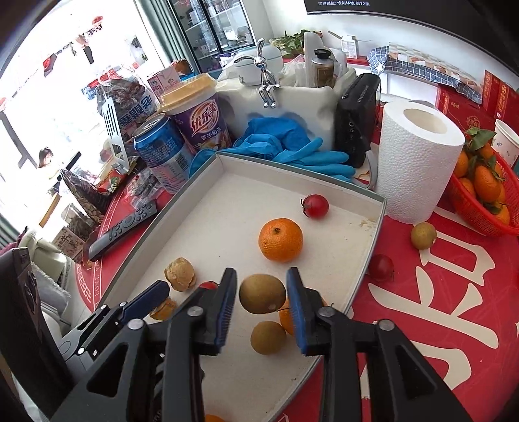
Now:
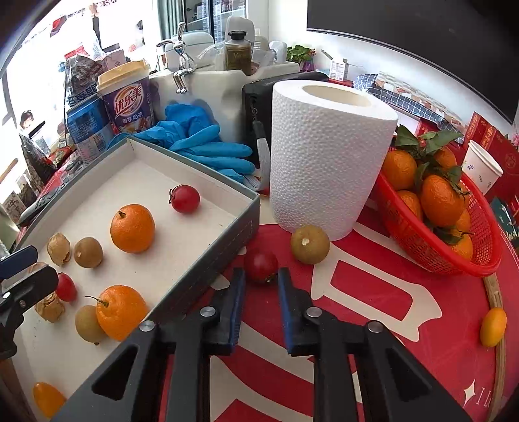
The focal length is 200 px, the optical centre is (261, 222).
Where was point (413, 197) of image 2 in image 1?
[469, 182]
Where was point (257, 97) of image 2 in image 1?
[353, 112]
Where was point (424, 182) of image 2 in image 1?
[475, 171]
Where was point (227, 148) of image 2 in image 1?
[331, 156]
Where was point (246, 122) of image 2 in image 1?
[341, 132]
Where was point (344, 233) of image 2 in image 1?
[428, 215]
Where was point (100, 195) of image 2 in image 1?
[203, 213]
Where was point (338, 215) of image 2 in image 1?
[430, 204]
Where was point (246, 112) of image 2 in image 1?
[340, 124]
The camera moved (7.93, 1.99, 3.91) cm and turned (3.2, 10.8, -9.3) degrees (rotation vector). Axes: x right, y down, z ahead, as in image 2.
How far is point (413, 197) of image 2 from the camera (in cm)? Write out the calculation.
Match in image 1: (469, 182)
Lens distortion: too large to triangulate
Estimated depth ≈ 12.3 cm
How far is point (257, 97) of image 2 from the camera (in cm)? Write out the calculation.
Match in image 1: (353, 112)
Lens distortion: too large to triangulate
Estimated depth ≈ 14.5 cm
